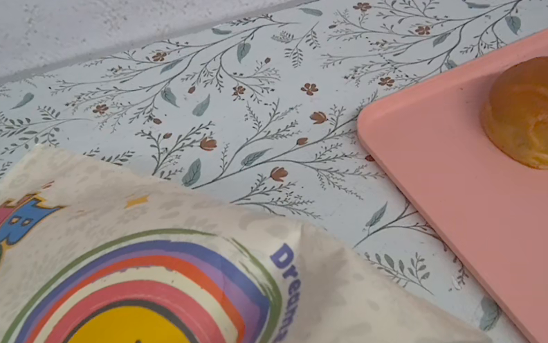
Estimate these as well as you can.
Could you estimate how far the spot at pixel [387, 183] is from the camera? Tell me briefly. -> Estimated at 15.5 in.
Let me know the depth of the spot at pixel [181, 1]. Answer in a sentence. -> I'd say 22.1 in.
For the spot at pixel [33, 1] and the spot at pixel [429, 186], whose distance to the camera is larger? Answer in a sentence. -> The spot at pixel [33, 1] lies farther out.
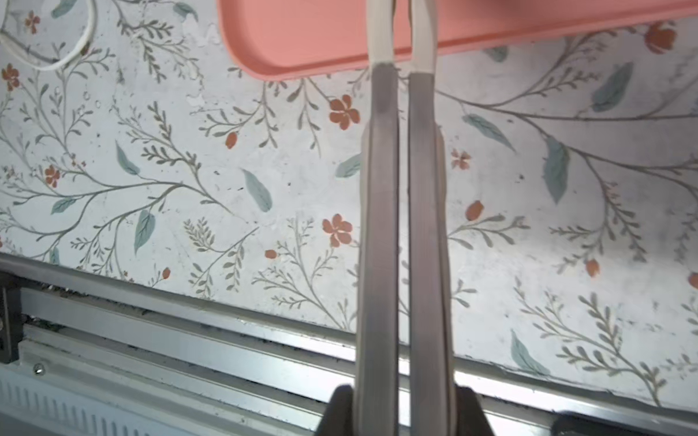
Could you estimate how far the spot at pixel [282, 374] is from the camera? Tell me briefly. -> Estimated at 10.4 in.
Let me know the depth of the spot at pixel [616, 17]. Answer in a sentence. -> I'd say 5.8 in.
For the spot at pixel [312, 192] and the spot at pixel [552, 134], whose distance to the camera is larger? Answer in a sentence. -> The spot at pixel [312, 192] lies farther out.
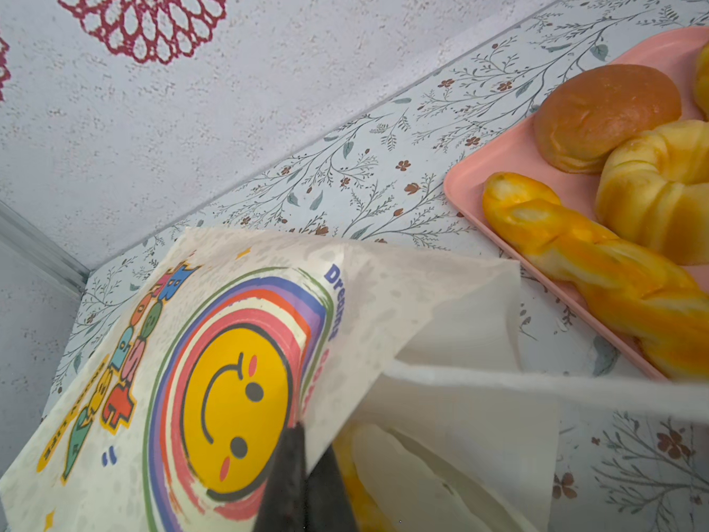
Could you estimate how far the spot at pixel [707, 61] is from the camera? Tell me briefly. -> Estimated at 12.3 in.
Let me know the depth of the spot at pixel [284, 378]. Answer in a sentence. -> I'd say 4.4 in.
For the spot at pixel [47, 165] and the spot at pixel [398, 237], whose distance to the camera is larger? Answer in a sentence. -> The spot at pixel [47, 165] lies farther out.
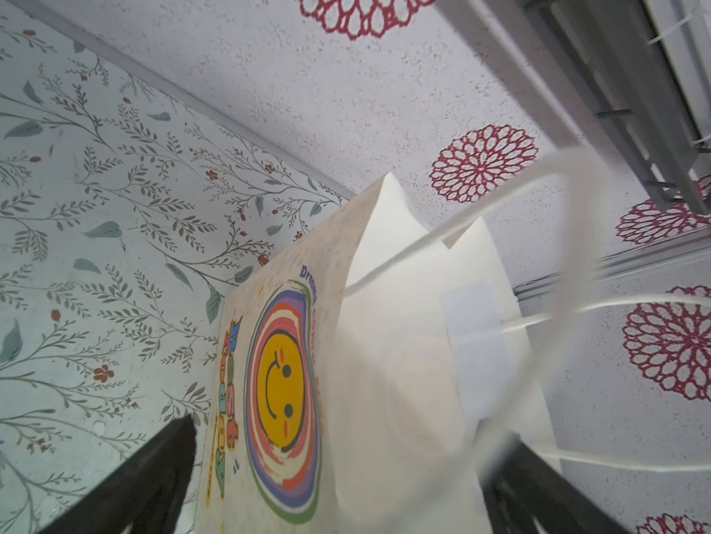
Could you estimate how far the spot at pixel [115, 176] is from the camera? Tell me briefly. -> Estimated at 12.4 in.
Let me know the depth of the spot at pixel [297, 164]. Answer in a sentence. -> I'd say 19.6 in.
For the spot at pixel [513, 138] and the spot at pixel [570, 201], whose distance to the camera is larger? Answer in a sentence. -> The spot at pixel [570, 201] lies farther out.
